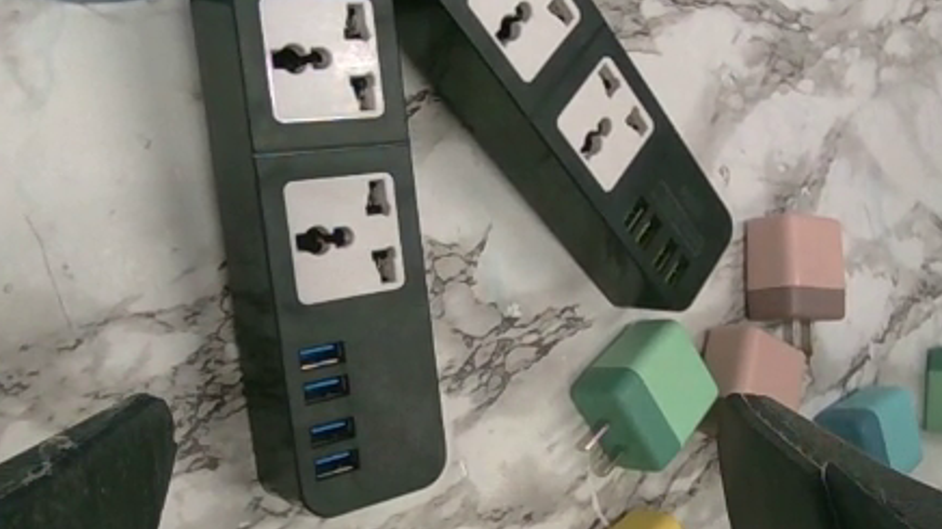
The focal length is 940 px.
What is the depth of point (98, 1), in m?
0.261
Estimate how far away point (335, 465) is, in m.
0.267
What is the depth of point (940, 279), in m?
0.514
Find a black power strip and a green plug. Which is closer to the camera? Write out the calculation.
Black power strip: at (292, 1), depth ≈ 25.2 cm
Green plug: at (642, 394), depth ≈ 34.1 cm
Compare the depths: 25.2 < 34.1
Closer to the camera: black power strip
